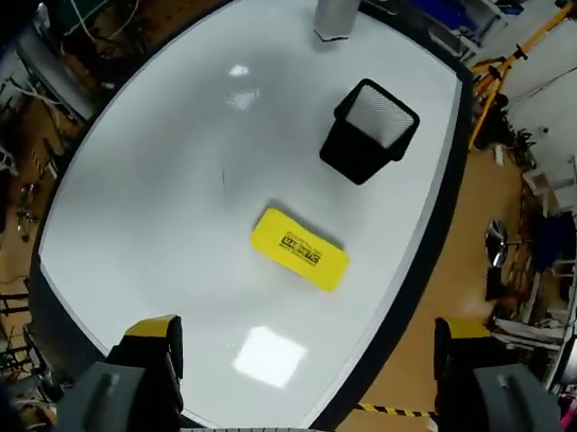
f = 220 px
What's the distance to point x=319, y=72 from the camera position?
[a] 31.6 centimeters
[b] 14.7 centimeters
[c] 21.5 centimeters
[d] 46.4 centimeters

a

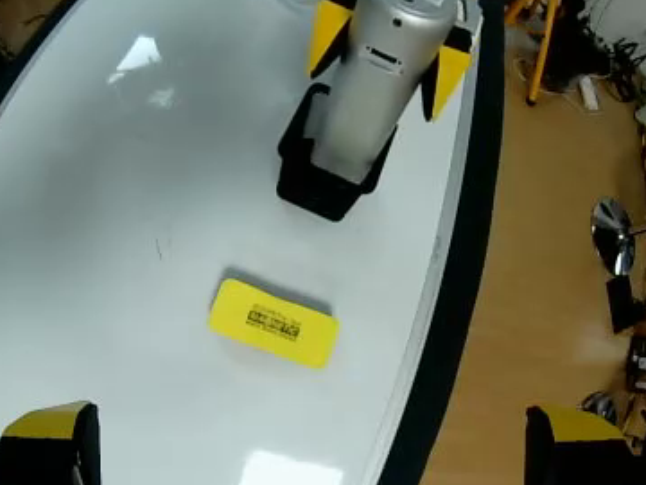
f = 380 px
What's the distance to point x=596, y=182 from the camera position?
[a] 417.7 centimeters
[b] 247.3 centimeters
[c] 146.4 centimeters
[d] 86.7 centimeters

c

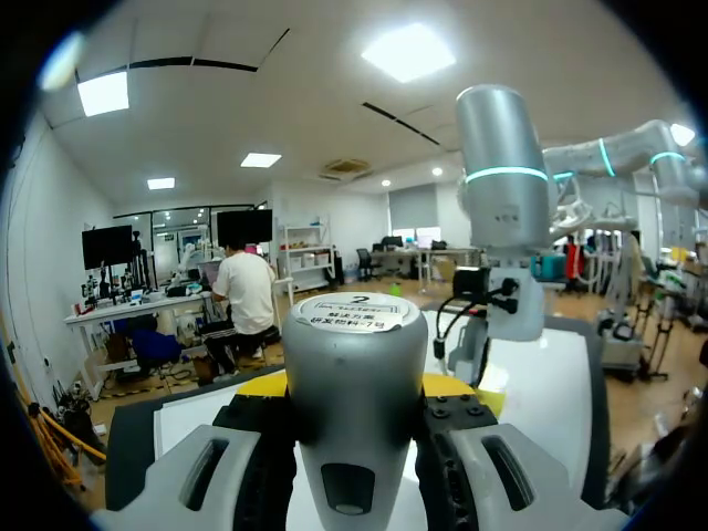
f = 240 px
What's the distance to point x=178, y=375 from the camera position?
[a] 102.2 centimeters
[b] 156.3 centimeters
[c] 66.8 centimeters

b

